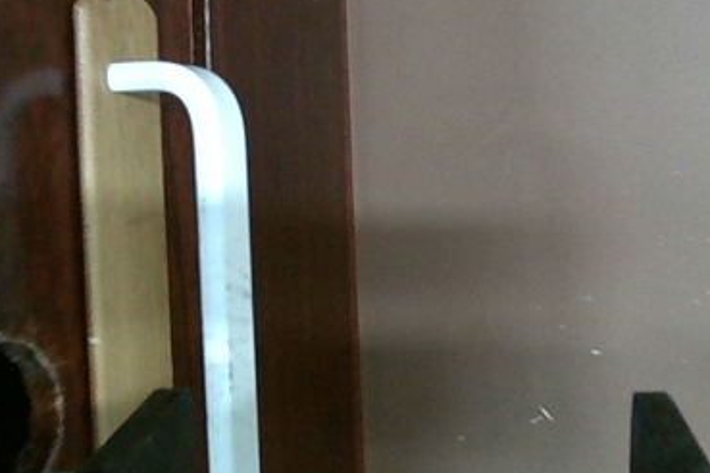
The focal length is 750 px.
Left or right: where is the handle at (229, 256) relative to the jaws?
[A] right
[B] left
[B] left
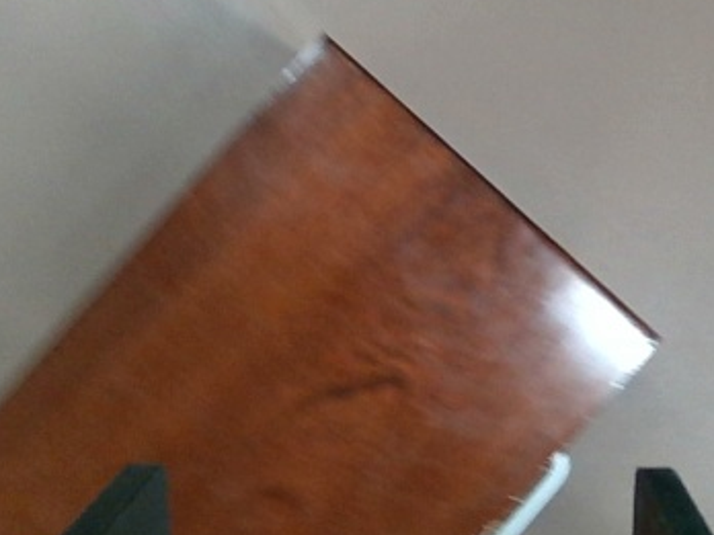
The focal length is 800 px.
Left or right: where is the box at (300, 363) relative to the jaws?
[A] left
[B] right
[A] left
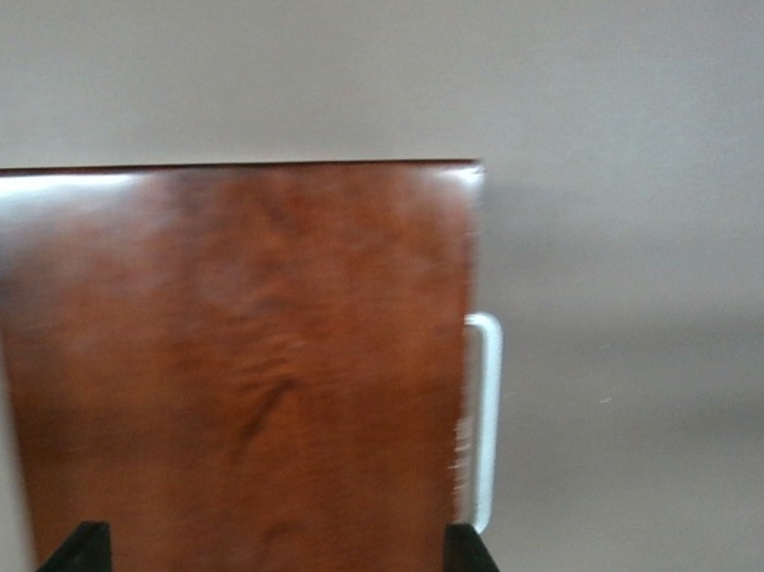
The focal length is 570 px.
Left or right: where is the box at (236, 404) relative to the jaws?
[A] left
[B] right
[A] left
